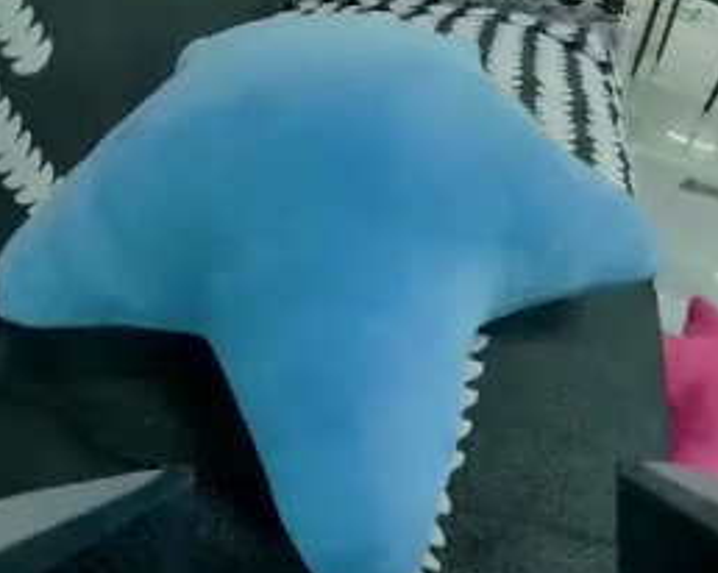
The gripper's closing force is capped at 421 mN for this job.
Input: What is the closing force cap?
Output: The closing force is capped at 421 mN.
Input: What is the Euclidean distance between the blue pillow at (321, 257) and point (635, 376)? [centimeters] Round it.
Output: 24 centimeters
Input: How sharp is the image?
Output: Soft and somewhat blurry
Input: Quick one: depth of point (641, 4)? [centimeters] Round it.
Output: 186 centimeters
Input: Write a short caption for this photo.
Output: A plush blue cushion lies on a dark surface with white patterning, seen between two gripper fingers.
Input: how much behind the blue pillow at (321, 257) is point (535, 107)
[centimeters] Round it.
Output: 28 centimeters
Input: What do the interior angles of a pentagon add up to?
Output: The interior angles of a pentagon add up to 540 degrees.
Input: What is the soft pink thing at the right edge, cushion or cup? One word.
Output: Cushion
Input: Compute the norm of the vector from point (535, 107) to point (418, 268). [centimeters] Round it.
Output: 38 centimeters
